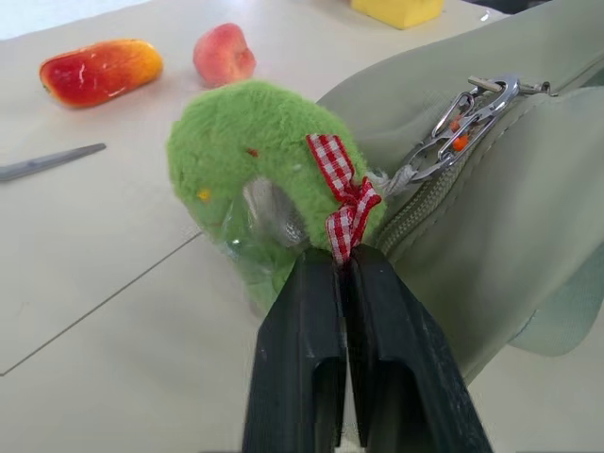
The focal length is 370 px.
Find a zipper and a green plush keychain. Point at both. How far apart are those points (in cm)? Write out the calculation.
Zipper: pixel (432, 191), depth ≈ 9.9 cm
Green plush keychain: pixel (246, 132), depth ≈ 8.9 cm
Difference across the image ≈ 5.0 cm
Depth difference = 9.9 − 8.9 = 1.0 cm
Straight-line distance = √(difference across the image² + depth difference²) = √(5.0² + 1.0²) = 5.1 cm
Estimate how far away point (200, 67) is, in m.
0.35
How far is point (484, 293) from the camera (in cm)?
8.9
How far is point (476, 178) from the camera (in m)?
0.09
